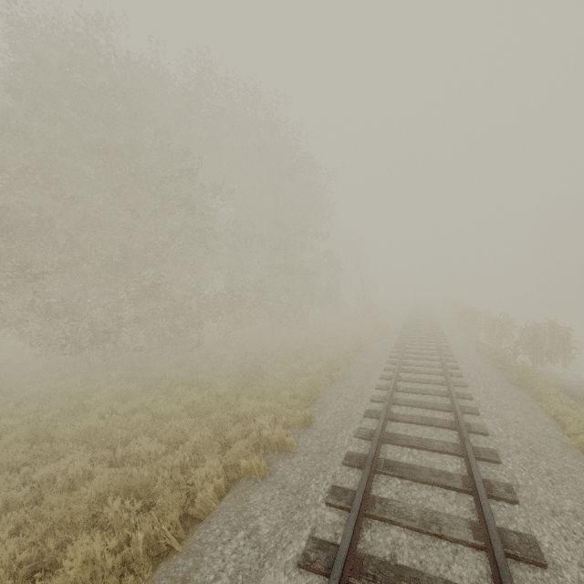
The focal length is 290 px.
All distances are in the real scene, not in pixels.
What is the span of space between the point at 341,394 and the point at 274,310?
1103 centimetres

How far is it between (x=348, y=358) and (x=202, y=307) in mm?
9025

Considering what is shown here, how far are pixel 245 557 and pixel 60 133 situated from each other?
50.3 feet

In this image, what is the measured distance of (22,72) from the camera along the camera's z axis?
12633 millimetres

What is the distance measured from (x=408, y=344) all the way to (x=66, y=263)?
16.7m

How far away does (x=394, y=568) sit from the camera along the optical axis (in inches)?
123

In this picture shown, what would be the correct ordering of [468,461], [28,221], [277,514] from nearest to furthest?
[277,514] → [468,461] → [28,221]

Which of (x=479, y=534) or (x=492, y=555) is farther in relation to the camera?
(x=479, y=534)

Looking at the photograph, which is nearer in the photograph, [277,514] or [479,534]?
[479,534]

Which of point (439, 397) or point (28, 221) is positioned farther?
point (28, 221)

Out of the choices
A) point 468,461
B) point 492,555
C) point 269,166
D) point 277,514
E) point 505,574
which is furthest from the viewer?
point 269,166

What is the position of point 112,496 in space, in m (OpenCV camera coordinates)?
(-2.98, 3.41, 4.86)

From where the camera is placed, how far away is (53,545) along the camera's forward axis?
13.6ft

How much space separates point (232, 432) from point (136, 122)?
1349 cm

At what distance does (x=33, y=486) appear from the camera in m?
5.81

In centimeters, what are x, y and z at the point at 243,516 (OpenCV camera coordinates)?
(-70, 322, 418)

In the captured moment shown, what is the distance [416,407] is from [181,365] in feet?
34.0

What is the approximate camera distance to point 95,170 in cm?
1273

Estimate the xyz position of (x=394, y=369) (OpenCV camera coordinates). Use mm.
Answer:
(3683, 2766, 10477)

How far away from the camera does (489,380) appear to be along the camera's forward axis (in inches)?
377

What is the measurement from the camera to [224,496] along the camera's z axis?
201 inches
